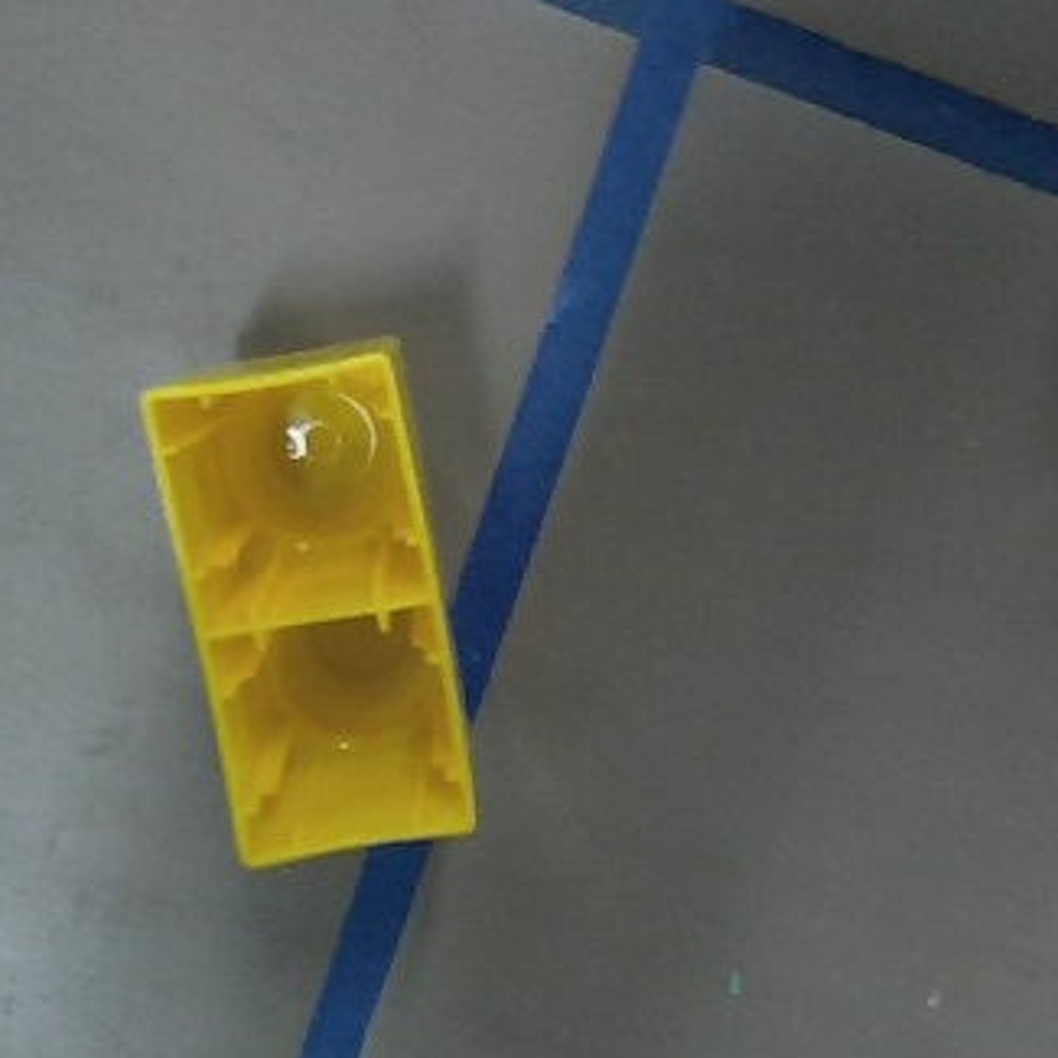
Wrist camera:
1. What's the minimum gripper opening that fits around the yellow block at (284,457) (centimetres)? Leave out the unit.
3.2
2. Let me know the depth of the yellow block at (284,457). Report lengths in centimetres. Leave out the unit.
22.9
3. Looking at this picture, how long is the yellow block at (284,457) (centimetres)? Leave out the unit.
6.5
